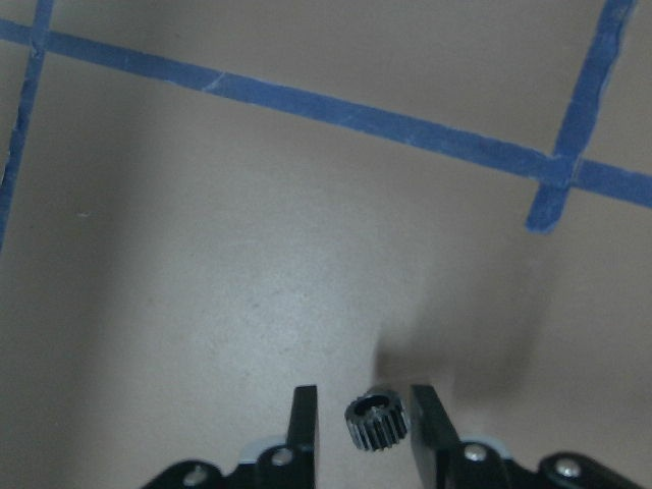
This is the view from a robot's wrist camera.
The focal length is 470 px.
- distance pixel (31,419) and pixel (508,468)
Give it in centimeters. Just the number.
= 23.5
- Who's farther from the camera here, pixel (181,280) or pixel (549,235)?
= pixel (181,280)
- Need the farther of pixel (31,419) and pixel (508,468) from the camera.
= pixel (31,419)
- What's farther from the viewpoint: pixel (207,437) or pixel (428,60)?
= pixel (207,437)
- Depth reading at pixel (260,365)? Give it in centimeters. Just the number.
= 19.8
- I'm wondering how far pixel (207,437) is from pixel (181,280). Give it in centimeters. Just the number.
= 6.9
